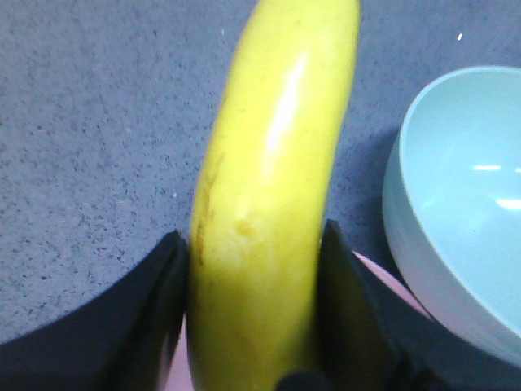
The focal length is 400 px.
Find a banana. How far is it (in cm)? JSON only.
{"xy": [257, 215], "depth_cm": 9.9}
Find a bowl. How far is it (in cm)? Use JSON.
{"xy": [451, 201], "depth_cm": 32.0}
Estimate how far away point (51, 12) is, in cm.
37.3
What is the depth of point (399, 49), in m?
0.433
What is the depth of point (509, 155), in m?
0.316
